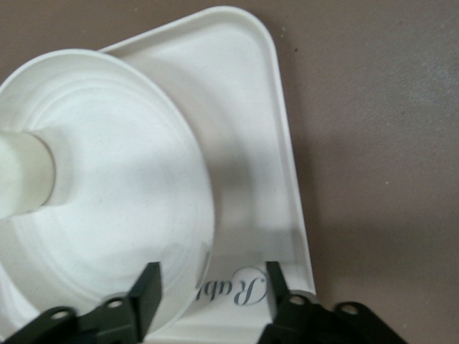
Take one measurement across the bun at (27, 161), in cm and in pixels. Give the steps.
True size ~ 6.0 cm
Opposite edges: (27, 133), (27, 212)
Apparent size = 212 - 133 = 79 px
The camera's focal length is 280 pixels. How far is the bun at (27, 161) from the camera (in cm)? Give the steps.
Depth = focal length * true size / apparent size = 280 * 6.0 / 79 = 21.3 cm
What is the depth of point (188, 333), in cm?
19.9
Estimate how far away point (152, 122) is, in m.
0.185
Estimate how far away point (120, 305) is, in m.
0.112
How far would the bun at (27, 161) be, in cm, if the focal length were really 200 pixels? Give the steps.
Depth = focal length * true size / apparent size = 200 * 6.0 / 79 = 15.2 cm
